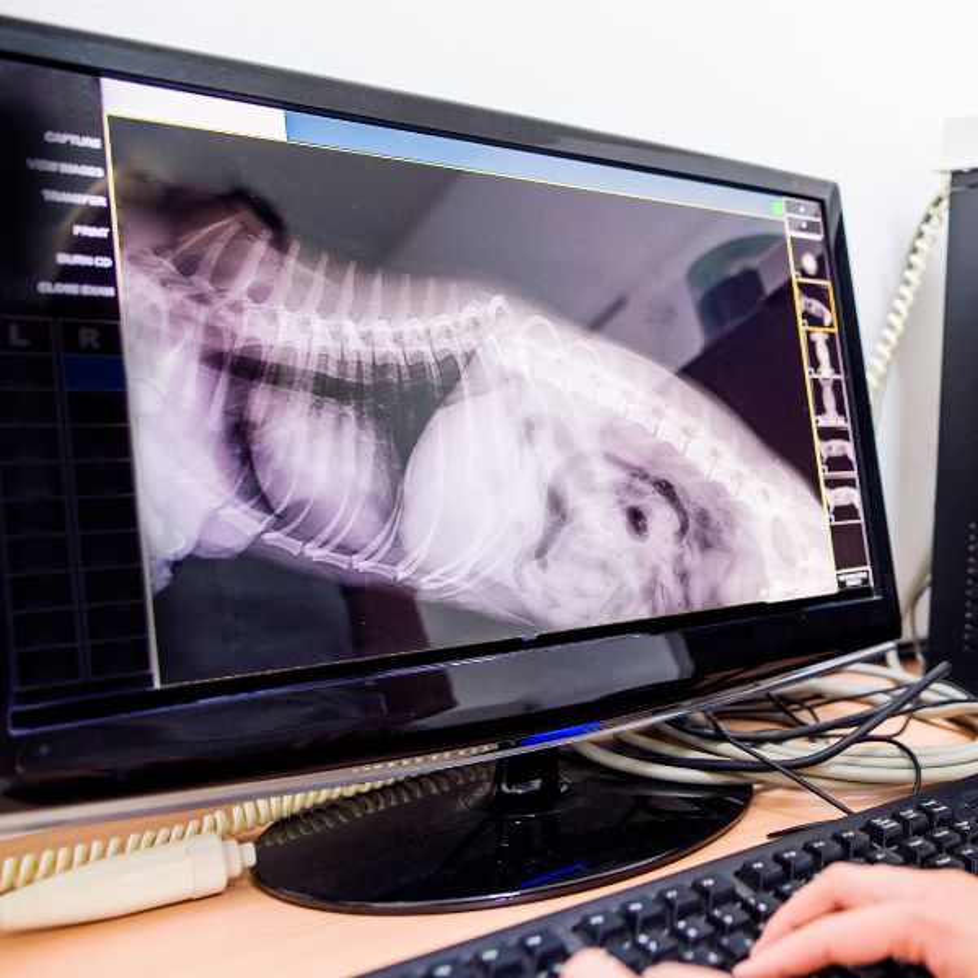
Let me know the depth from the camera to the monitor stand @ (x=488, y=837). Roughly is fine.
Around 72 cm.
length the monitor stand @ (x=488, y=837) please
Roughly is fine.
around 23 cm
